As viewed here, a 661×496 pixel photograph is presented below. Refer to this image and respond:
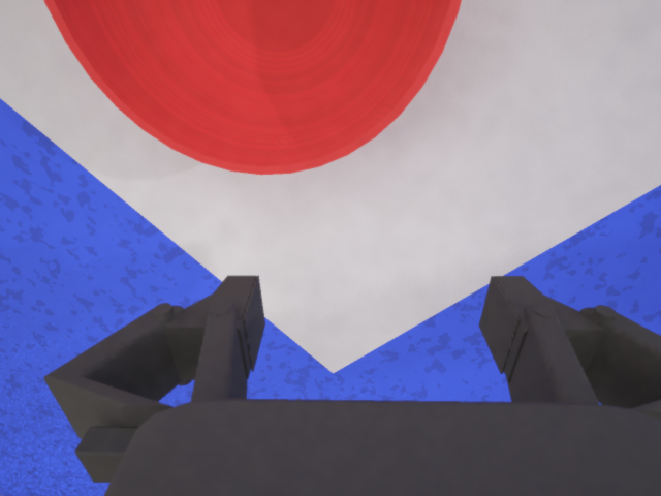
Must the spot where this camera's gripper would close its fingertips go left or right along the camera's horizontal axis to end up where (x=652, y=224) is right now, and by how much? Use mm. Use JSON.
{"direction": "right", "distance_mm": 155}

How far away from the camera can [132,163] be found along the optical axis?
19.0 centimetres

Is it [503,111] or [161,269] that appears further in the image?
[161,269]

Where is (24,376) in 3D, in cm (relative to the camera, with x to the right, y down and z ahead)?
(-22.7, 9.5, 27.7)

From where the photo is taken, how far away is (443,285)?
0.221 metres

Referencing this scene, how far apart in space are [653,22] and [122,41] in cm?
20.6

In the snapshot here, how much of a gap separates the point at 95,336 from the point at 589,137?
0.311 m

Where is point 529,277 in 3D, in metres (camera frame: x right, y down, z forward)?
(0.115, 0.017, 0.216)

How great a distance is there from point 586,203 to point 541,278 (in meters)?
0.048

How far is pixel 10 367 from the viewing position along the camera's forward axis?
0.273m

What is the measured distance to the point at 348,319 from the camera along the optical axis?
0.777 ft

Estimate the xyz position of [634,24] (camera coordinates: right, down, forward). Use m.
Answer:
(0.123, -0.091, 0.152)

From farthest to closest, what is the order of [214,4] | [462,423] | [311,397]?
[311,397] > [214,4] > [462,423]

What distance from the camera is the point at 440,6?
0.377 ft

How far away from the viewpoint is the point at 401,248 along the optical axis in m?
0.209

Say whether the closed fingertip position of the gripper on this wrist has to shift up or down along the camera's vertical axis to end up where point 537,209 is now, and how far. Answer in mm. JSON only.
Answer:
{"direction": "up", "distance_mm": 37}

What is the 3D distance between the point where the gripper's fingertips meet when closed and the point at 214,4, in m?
0.133

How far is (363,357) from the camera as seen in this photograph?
9.97 inches

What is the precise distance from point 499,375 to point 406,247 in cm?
12.4

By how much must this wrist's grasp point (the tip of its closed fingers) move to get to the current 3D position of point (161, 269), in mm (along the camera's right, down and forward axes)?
(-114, -4, 105)

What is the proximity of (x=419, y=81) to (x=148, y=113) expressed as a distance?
0.094 meters

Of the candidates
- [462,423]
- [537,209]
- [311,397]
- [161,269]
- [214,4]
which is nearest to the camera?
[462,423]

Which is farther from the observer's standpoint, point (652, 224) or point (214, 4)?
point (652, 224)

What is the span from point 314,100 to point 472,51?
0.232ft

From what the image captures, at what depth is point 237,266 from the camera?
220 millimetres

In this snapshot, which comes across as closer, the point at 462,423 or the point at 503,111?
the point at 462,423

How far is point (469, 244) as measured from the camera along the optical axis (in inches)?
8.11
